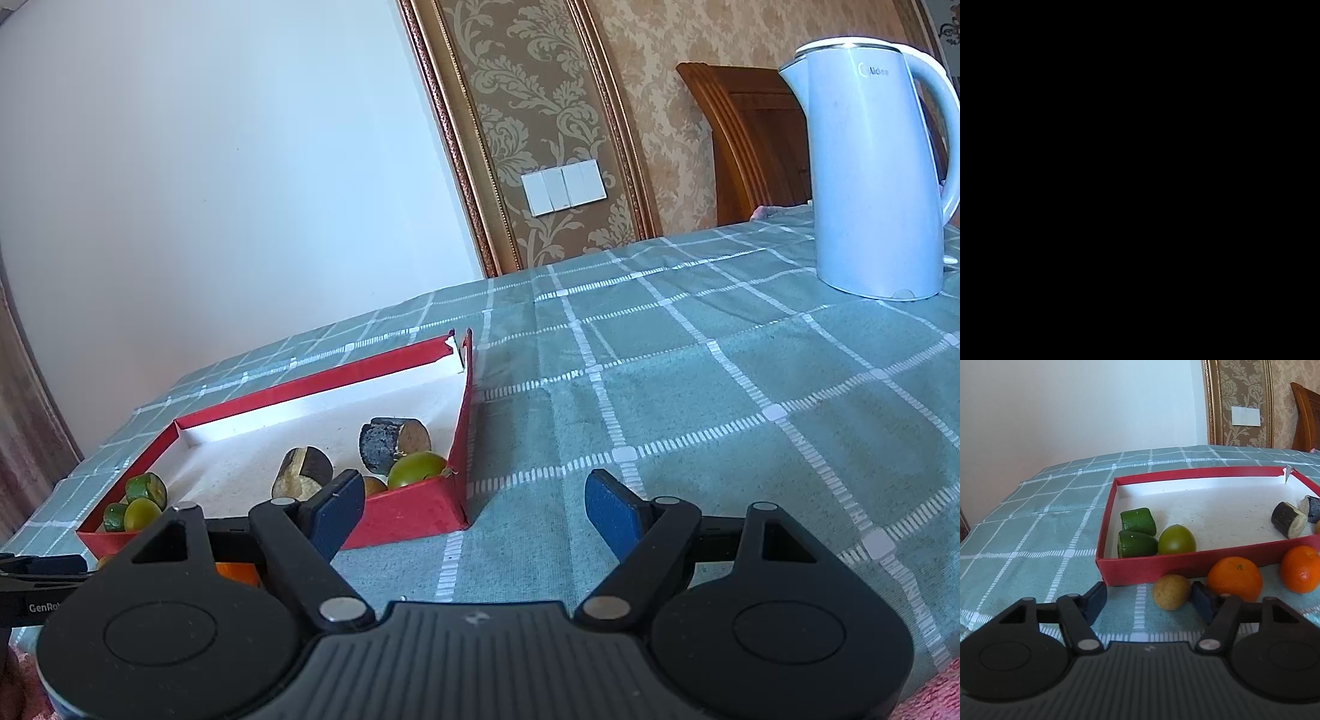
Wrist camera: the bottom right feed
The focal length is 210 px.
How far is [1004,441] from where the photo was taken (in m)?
0.66

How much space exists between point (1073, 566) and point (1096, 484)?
237mm

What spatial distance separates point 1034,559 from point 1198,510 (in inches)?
8.57

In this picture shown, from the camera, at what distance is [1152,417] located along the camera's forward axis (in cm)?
75.1

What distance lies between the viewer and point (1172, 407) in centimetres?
73.9

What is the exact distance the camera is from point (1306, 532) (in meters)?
0.20

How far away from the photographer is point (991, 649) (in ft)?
0.16

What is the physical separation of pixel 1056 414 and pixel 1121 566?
30.92 inches

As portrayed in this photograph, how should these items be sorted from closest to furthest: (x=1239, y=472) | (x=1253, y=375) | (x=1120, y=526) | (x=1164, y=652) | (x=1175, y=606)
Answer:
(x=1164, y=652) → (x=1175, y=606) → (x=1120, y=526) → (x=1239, y=472) → (x=1253, y=375)

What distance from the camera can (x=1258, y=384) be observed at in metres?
0.64

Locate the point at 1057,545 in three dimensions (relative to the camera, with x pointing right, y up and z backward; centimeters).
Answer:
(-10.4, -0.7, -24.6)

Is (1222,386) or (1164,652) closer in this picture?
(1164,652)

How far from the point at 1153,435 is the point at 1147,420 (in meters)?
0.07

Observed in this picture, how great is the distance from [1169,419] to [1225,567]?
0.83 metres

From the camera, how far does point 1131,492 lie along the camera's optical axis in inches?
12.45

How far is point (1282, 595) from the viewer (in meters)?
0.14

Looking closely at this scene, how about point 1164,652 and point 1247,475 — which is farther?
point 1247,475

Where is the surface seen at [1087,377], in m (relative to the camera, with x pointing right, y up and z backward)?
(-0.215, 0.633, -0.604)

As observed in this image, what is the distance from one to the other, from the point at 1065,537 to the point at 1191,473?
0.21 metres

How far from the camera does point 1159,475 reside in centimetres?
30.9

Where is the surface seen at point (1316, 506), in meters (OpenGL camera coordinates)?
(0.227, 0.042, -0.190)

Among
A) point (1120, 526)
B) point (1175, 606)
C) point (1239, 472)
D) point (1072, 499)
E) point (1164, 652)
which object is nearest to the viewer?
point (1164, 652)
